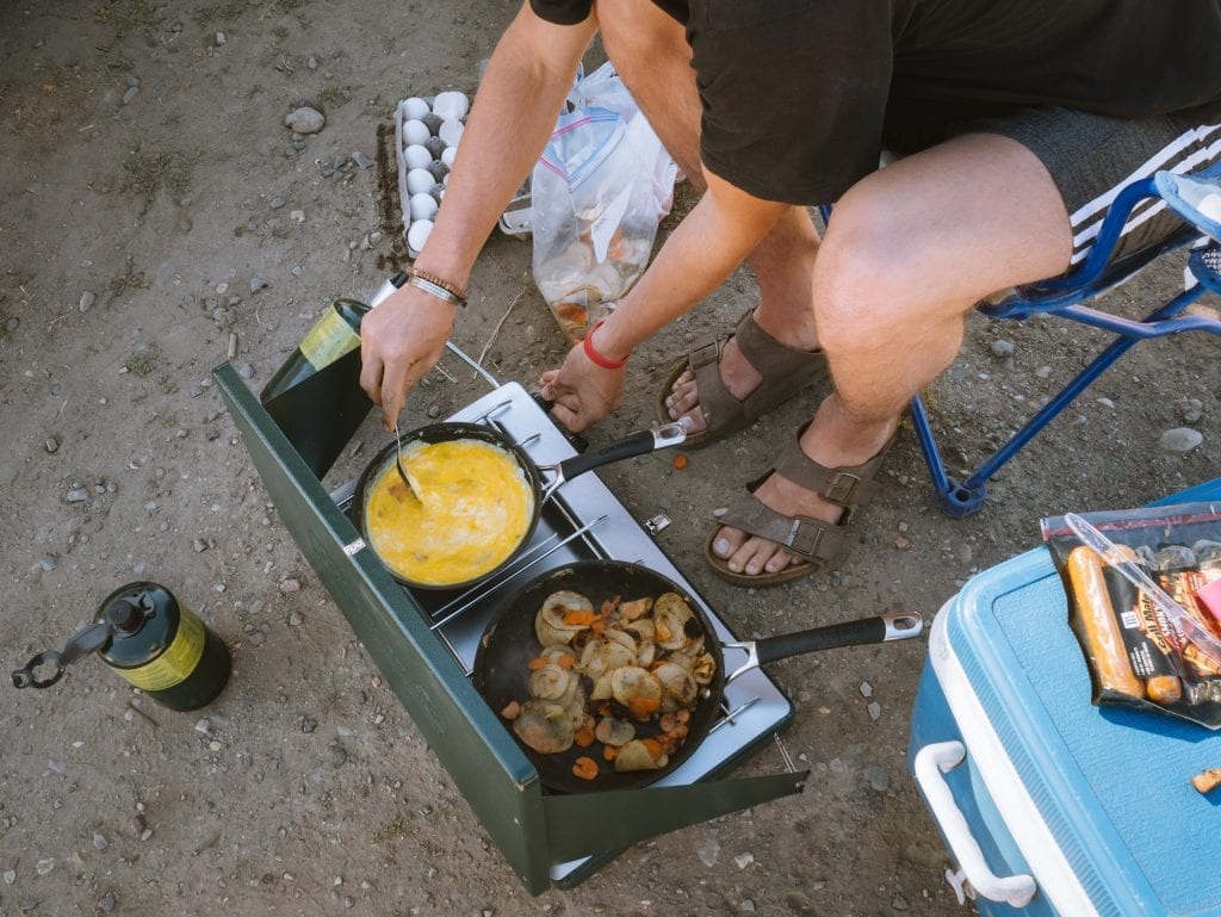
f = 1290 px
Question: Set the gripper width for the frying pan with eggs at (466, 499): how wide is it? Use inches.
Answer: The frying pan with eggs at (466, 499) is approximately 6.5 inches in width.

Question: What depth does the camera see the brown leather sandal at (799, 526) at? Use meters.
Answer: The brown leather sandal at (799, 526) lies at roughly 1.389 meters from the camera.

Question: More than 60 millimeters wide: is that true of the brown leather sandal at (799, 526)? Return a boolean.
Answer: true

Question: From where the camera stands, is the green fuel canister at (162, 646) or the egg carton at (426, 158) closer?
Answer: Between the green fuel canister at (162, 646) and the egg carton at (426, 158), the one more in the foreground is the green fuel canister.

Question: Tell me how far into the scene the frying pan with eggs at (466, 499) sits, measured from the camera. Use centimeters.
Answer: From where the picture was taken, the frying pan with eggs at (466, 499) is about 135.1 centimeters away.

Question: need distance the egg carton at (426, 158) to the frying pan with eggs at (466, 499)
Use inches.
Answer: As the crow flies, the egg carton at (426, 158) to the frying pan with eggs at (466, 499) is 23.5 inches.

